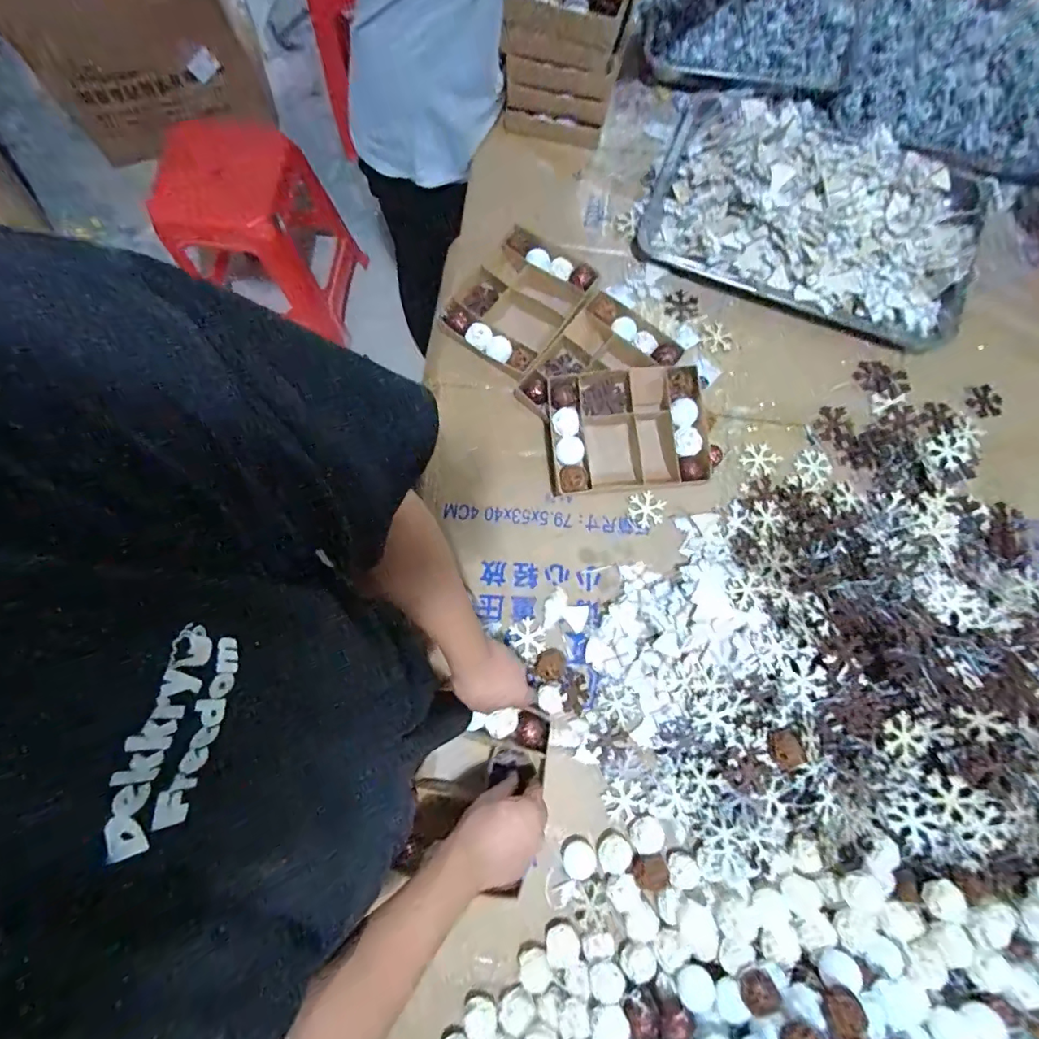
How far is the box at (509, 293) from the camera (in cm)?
81.4
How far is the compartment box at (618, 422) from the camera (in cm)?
74.3
